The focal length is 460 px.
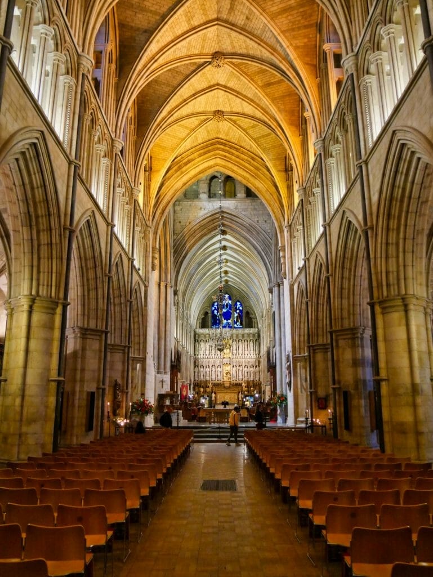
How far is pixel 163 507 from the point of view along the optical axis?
25.4 ft

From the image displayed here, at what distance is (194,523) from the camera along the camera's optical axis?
6605 mm

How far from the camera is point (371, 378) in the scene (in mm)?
15172

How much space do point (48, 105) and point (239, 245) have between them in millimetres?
32641

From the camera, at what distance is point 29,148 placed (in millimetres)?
10344

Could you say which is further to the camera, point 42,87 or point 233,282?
point 233,282

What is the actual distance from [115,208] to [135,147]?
619 centimetres

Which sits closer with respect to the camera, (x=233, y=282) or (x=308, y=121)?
(x=308, y=121)

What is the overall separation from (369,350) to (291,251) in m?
12.0

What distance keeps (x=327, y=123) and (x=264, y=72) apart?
267 inches

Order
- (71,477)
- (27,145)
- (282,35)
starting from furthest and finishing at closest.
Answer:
(282,35)
(27,145)
(71,477)

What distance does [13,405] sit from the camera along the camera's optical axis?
1026 cm

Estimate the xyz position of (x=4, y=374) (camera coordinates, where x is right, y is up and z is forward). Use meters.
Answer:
(-4.90, -2.00, 10.62)

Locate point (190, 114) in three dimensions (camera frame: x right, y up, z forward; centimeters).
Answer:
(-144, 968, 2566)

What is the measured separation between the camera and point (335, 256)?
16.1m

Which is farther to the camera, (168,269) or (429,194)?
(168,269)

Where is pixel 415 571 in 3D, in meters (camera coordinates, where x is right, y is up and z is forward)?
(1.21, -1.73, 2.81)

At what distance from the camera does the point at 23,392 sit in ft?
34.0

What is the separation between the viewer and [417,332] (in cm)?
1096

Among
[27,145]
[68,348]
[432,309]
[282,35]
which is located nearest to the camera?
[27,145]

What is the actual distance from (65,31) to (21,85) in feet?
14.0

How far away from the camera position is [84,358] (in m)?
15.2

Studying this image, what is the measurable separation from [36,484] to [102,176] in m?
13.3
